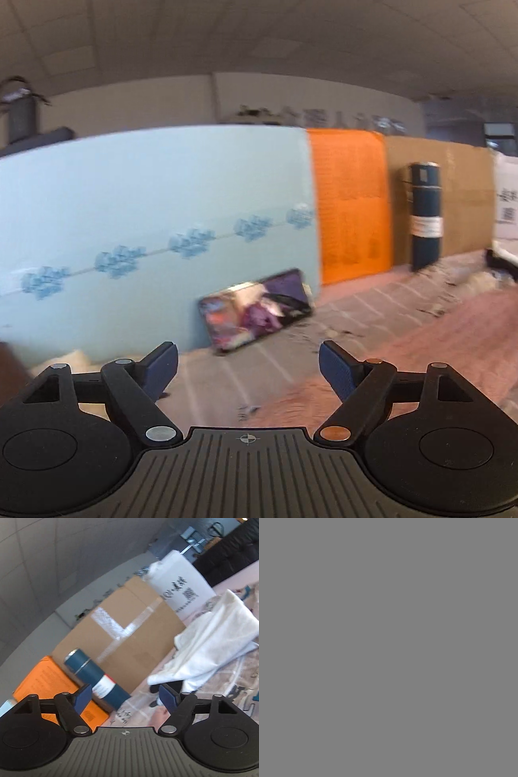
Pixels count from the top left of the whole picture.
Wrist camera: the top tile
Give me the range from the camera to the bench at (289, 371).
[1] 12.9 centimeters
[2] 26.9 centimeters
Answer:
[2]
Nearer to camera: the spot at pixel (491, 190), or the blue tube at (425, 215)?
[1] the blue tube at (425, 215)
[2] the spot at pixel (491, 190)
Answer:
[1]
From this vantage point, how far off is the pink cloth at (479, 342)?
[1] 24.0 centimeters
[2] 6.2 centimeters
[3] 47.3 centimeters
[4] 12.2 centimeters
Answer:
[1]
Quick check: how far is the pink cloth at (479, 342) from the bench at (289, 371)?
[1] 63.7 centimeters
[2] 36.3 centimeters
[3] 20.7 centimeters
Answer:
[3]
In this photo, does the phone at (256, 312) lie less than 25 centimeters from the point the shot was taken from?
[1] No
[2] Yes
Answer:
[1]
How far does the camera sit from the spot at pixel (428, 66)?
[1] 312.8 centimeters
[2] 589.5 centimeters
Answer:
[1]
